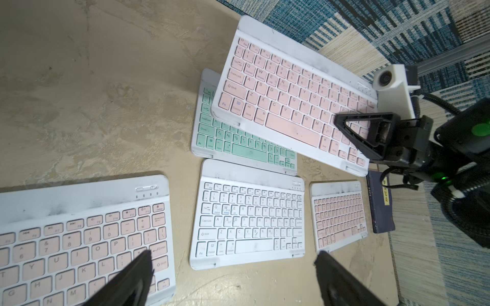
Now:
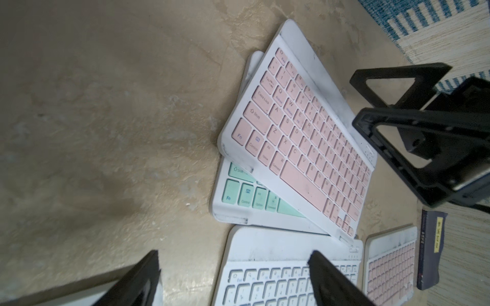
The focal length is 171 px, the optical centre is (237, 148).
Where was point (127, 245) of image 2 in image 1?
[151, 159]
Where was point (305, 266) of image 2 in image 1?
[257, 190]
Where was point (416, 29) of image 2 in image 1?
[321, 46]
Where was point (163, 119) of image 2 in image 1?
[163, 103]
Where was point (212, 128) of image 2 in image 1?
[187, 108]
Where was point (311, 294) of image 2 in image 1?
[264, 207]
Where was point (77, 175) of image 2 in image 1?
[129, 126]
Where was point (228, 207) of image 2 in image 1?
[200, 148]
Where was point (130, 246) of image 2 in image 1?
[152, 160]
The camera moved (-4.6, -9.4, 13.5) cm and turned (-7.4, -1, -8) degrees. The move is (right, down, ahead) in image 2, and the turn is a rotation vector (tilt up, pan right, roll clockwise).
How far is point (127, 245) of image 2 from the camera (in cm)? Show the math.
Same point in image 1: (151, 159)
Lens distortion: small, but non-square pixels can throw off triangulation
Depth ~ 11.3 cm
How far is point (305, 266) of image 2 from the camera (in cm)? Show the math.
Same point in image 1: (257, 190)
Lens distortion: small, but non-square pixels can throw off triangulation
Depth ~ 20.5 cm
